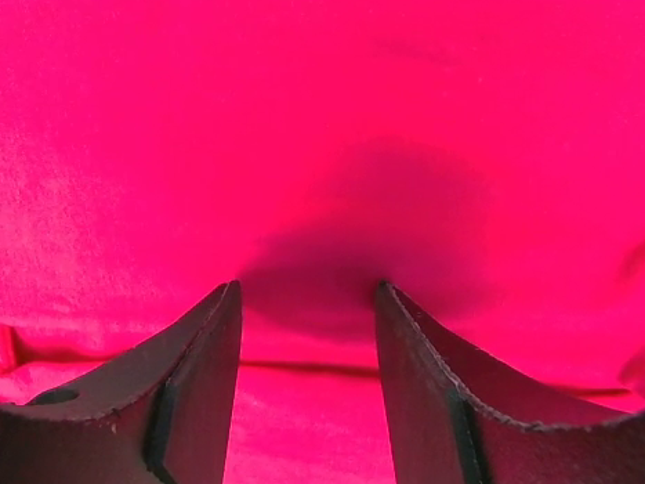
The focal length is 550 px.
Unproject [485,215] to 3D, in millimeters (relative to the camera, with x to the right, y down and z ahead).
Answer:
(39, -6, 131)

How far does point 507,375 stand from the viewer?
8.5 cm

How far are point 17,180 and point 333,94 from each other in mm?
88

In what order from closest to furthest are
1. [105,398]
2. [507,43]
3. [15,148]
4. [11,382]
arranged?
[105,398], [507,43], [15,148], [11,382]

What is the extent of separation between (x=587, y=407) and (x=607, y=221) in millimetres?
71

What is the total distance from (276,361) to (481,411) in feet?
0.372

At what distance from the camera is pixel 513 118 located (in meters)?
0.118

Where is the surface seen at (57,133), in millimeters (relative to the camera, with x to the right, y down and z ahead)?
(-66, -27, 133)

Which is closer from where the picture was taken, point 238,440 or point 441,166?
point 441,166

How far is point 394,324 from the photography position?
117mm

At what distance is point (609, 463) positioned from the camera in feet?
0.131

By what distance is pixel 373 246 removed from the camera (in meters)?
0.140

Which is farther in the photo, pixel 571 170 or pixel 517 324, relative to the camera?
pixel 517 324

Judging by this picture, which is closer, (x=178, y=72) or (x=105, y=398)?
(x=105, y=398)

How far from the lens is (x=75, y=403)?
0.068m

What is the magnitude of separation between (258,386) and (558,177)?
107mm

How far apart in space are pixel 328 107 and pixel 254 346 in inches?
3.14

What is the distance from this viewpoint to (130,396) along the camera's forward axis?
0.072 metres

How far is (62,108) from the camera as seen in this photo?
129 mm

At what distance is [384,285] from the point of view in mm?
139

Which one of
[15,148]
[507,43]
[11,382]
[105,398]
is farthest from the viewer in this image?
[11,382]

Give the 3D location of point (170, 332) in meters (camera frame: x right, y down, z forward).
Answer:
(-0.029, 0.018, 0.105)

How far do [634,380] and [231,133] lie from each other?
128 millimetres
